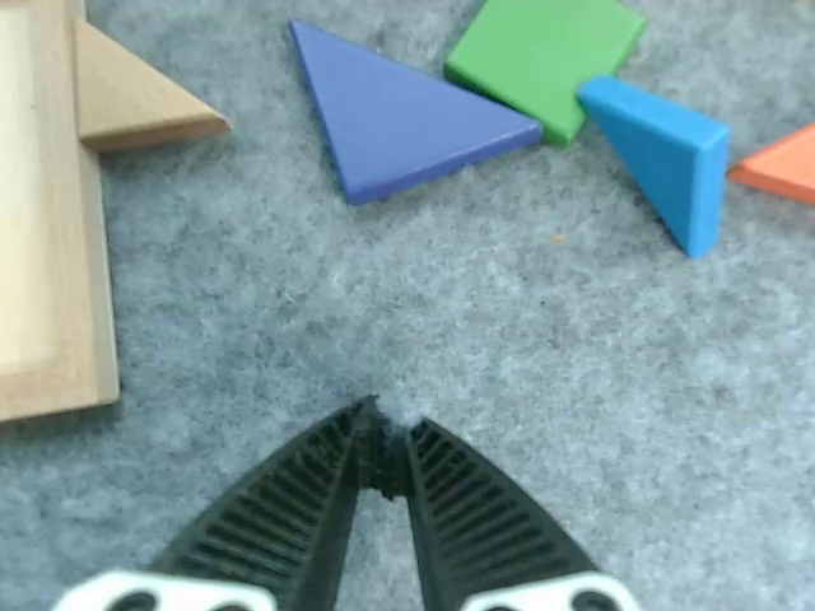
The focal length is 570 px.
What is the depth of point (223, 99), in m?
0.144
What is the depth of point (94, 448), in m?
0.134
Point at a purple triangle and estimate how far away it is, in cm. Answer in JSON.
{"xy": [403, 127], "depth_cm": 13.2}
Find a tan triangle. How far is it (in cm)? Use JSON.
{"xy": [131, 107], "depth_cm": 13.5}
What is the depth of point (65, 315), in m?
0.129
